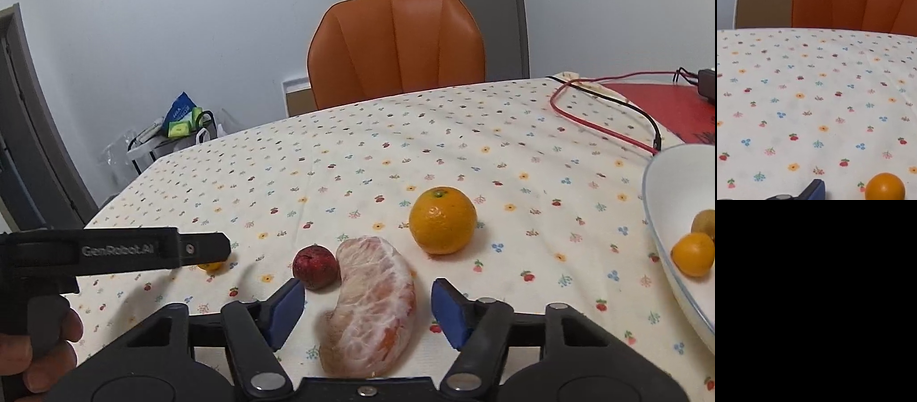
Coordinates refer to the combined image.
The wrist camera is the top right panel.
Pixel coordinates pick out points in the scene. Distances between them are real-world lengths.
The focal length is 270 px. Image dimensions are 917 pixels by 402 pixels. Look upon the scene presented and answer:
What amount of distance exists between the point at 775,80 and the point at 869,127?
113mm

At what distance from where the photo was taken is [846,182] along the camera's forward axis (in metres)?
0.177

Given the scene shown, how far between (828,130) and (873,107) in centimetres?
5.6

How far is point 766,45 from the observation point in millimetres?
349

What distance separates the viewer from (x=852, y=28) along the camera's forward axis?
0.909 meters

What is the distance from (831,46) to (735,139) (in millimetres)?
204

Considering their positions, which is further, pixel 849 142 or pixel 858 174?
pixel 849 142

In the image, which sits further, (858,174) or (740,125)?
(740,125)

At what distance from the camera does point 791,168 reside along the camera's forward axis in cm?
18.6

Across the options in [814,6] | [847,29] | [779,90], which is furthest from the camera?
[847,29]

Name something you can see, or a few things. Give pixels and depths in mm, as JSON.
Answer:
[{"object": "small orange", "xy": [885, 193], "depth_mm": 148}]

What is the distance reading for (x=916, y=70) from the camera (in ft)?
1.044

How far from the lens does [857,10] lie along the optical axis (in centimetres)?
88.1

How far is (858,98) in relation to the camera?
262 mm

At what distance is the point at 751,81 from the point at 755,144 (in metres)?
0.093

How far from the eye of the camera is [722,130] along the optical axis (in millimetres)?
212

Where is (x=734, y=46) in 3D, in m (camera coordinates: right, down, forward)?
(-0.112, -0.071, 0.343)

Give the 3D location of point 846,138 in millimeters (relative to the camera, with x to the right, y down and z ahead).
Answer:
(23, 31, 214)
